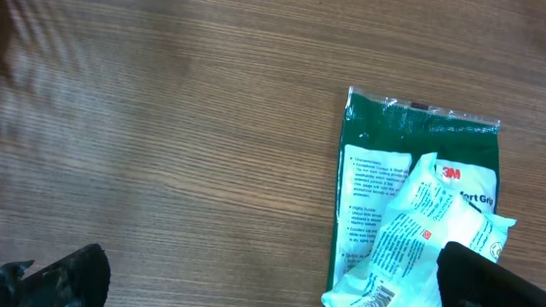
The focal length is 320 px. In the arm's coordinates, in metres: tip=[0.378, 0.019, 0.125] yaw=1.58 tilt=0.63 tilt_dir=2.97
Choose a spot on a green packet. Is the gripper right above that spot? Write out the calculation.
Green packet: at (395, 129)
Going straight down, the gripper lands at: (249, 226)
Offset right in the picture ~ 0.111 m
Offset up in the picture ~ 0.073 m
Picture right, in the arm's axes = (cos(yaw), sin(yaw)) = (cos(1.58), sin(1.58)) = (-0.009, 1.000)
Picture up, in the arm's axes = (-sin(yaw), cos(yaw)) = (-1.000, -0.009)
Move = offset right * picture right + offset up * picture up = 0.111 * (-0.009, 1.000) + 0.073 * (-1.000, -0.009) = (-0.074, 0.110) m
Goal = tip + move = (0.378, 0.019) + (-0.074, 0.110) = (0.304, 0.129) m
Length of the move = sqrt((-0.074)**2 + 0.110**2) = 0.133 m
Lined up (within 0.02 m)? 0.133 >= 0.02, so no
